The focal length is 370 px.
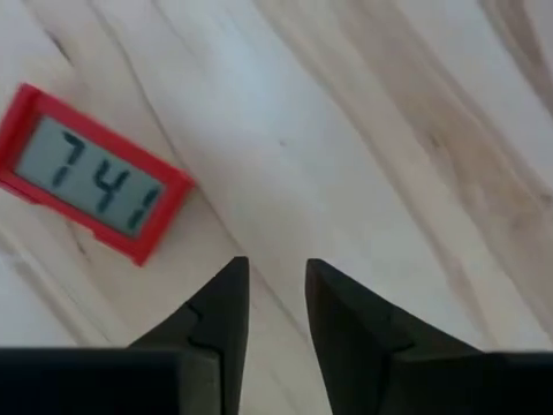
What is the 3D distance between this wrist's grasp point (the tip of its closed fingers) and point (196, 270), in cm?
4.0

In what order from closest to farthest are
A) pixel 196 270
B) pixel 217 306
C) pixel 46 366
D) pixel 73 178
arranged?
pixel 46 366
pixel 217 306
pixel 73 178
pixel 196 270

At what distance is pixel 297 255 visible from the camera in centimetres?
14.0

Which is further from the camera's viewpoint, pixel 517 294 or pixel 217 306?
pixel 517 294

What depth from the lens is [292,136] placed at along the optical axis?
135 millimetres

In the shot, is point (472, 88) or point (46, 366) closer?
point (46, 366)

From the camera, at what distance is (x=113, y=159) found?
0.376ft

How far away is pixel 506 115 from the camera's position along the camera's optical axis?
0.475 ft

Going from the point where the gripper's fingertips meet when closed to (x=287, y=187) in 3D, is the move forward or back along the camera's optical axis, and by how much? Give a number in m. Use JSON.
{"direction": "forward", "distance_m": 0.028}

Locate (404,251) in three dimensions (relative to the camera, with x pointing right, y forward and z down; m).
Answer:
(0.048, 0.145, 0.017)

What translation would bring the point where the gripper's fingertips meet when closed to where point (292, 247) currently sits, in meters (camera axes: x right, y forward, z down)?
(0.005, 0.030, -0.005)

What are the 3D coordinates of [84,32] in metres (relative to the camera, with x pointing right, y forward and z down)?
(-0.066, 0.123, -0.060)

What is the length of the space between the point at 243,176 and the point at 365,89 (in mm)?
54

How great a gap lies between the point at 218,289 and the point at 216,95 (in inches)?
3.01

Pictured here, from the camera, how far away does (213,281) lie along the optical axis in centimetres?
8.6

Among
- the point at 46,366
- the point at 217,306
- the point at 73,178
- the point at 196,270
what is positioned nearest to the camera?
the point at 46,366

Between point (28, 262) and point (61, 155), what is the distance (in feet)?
0.150

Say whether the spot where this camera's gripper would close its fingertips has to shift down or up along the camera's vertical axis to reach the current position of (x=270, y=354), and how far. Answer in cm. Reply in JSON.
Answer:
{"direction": "down", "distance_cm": 3.7}

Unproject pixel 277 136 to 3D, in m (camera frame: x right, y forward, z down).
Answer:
(0.000, 0.135, -0.025)

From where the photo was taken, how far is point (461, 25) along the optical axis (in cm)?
13.9

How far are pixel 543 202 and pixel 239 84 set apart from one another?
4.84 inches

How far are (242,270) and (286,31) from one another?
8.6 centimetres

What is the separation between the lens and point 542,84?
145mm

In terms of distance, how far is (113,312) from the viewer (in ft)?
0.437

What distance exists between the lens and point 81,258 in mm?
130

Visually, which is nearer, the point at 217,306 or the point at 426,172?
the point at 217,306
